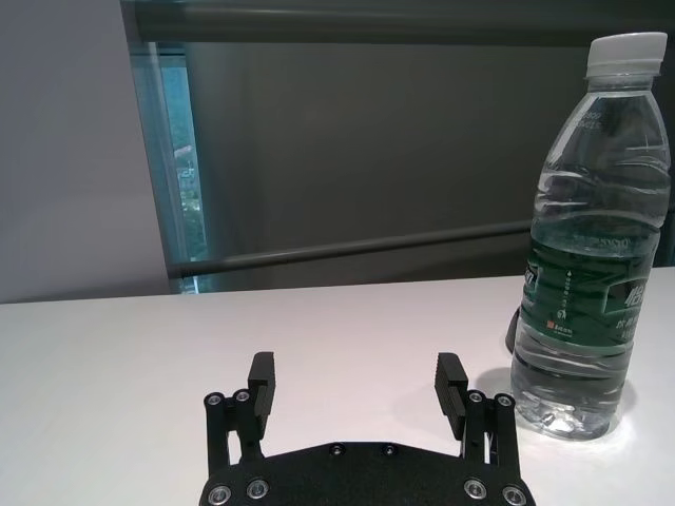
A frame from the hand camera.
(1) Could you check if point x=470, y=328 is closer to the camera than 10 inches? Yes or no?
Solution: No.
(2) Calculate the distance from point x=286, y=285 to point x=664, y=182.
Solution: 31.5 inches.
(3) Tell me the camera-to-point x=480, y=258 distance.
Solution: 40.2 inches.
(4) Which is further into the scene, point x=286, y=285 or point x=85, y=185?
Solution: Point x=286, y=285.
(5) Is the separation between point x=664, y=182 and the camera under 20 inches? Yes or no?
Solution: Yes.
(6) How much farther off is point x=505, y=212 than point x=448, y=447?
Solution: 29.3 inches.
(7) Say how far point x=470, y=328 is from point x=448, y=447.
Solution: 5.9 inches.
